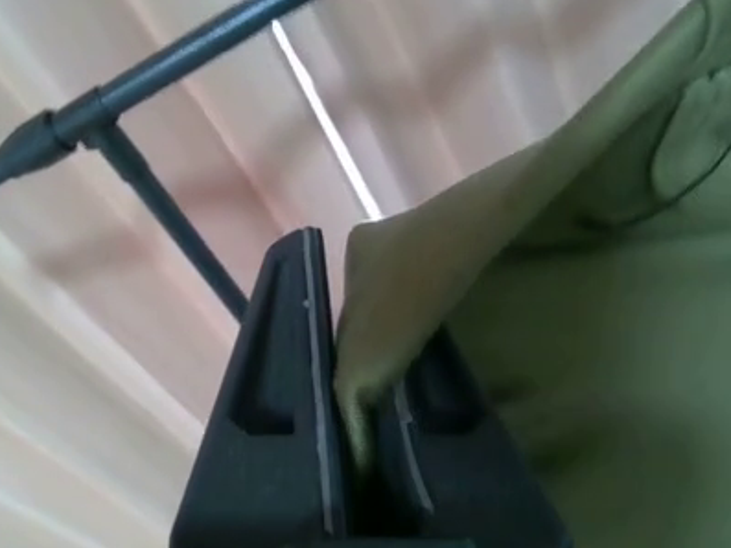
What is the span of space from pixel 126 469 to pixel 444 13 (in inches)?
34.04

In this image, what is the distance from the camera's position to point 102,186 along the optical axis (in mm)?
667

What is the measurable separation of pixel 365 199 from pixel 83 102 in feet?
1.31

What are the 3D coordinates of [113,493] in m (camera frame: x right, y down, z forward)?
(-0.457, 0.399, 1.038)

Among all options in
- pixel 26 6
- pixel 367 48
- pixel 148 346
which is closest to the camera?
pixel 26 6

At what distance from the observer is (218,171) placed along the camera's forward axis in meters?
0.71

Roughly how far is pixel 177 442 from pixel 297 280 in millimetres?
995

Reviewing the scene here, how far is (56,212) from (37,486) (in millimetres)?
579

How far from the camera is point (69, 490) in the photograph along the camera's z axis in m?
1.01

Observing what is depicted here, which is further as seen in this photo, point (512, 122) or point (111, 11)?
point (512, 122)

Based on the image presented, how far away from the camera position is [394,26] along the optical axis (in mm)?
661

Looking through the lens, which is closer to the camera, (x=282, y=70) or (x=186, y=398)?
(x=282, y=70)

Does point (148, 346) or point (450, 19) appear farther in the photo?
point (148, 346)

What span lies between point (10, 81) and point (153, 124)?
5.81 inches

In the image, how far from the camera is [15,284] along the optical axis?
0.71 m

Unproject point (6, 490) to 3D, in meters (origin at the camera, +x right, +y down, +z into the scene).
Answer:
(-0.621, 0.376, 0.966)

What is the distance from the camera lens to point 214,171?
28.01 inches

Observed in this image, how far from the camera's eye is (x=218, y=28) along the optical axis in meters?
0.36

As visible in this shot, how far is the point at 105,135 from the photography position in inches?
15.15

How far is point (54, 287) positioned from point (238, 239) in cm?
23.7

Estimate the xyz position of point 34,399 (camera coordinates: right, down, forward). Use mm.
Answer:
(-502, 191, 853)

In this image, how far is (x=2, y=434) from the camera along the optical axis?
0.88 meters

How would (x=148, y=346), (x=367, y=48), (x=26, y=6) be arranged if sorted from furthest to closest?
(x=148, y=346)
(x=367, y=48)
(x=26, y=6)
